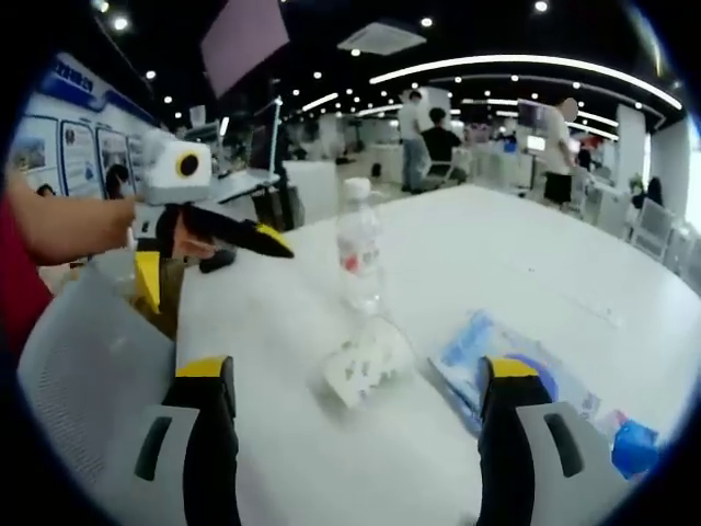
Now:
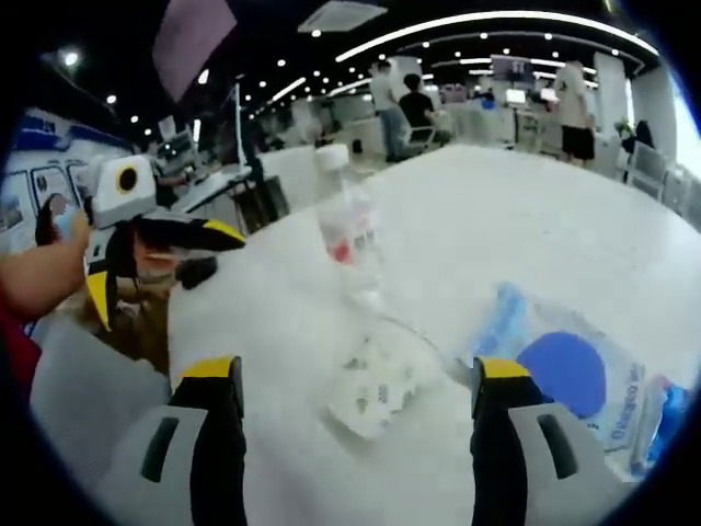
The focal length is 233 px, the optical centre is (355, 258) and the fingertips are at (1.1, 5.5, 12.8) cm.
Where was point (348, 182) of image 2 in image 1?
[365, 207]
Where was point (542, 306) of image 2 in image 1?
[508, 332]
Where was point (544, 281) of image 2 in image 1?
[516, 314]
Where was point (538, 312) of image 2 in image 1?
[503, 336]
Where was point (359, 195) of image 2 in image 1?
[372, 219]
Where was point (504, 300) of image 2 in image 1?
[474, 322]
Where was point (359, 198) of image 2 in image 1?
[372, 222]
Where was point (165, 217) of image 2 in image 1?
[216, 210]
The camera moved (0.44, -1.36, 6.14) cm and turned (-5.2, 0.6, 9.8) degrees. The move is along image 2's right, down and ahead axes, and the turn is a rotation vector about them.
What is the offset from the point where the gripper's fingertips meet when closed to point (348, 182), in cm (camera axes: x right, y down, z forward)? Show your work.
Same point in image 1: (365, 207)
Lens distortion: small
Corrected for the turn = (365, 207) rotated by (5.2, -0.6, -9.8) degrees = (352, 184)
Disparity in x = 352 - 348 = 4 px, too small to triangulate
Depth by eye ≈ 20.5 cm
Right of the camera ≈ -0.6 cm
Down from the camera ≈ -6.9 cm
Offset = (right, down, depth) - fingertips = (-0.6, -6.9, 20.5) - (1.1, 5.5, 12.8) = (-1.7, -12.4, 7.7) cm
Between the fingers? no
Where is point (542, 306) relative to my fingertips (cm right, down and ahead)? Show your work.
Same point in image 1: (508, 332)
Lens distortion: too large to triangulate
Depth by eye ≈ 17.7 cm
Right of the camera ≈ 19.1 cm
Down from the camera ≈ 4.9 cm
Offset = (right, down, depth) - fingertips = (19.1, 4.9, 17.7) - (1.1, 5.5, 12.8) = (18.0, -0.6, 4.9) cm
Between the fingers? no
